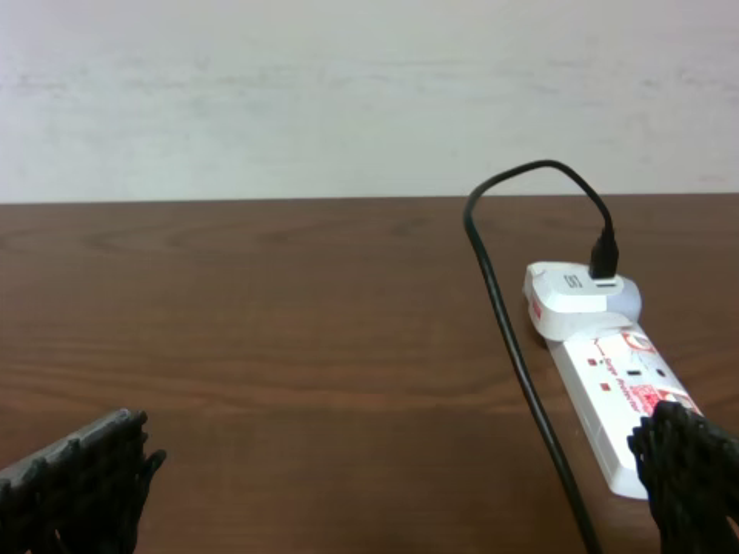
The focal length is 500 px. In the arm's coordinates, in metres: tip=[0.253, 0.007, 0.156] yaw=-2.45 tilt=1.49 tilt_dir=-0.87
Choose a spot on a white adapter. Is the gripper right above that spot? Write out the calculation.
White adapter: at (618, 376)
Going straight down, the gripper lands: below the picture
Error right in the picture ≈ 0.138 m
Error up in the picture ≈ 0.171 m
Picture right, in the arm's axes = (cos(yaw), sin(yaw)) = (cos(-2.45), sin(-2.45)) = (-0.770, -0.638)
Picture up, in the arm's axes = (-sin(yaw), cos(yaw)) = (0.638, -0.770)
Move = error right * picture right + error up * picture up = 0.138 * (-0.770, -0.638) + 0.171 * (0.638, -0.770) = (0.003, -0.220) m
Target = tip + move = (0.253, 0.007) + (0.003, -0.220) = (0.256, -0.213) m
Distance to move = sqrt(0.003^2 + (-0.220)^2) = 0.220 m
Lined up (within 0.02 m)? 0.220 >= 0.02, so no
